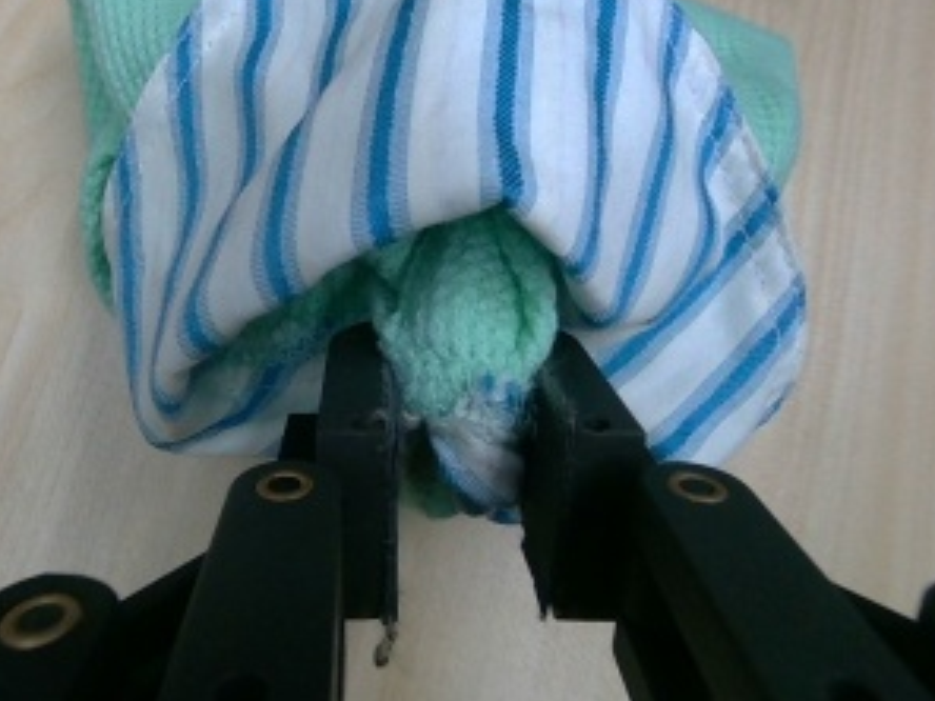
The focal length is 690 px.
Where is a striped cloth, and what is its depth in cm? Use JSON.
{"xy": [431, 131], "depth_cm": 7.3}
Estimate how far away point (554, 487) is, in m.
0.079
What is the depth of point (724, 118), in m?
0.088
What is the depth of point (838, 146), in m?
0.174
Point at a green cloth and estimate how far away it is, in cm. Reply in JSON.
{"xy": [469, 311], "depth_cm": 8.7}
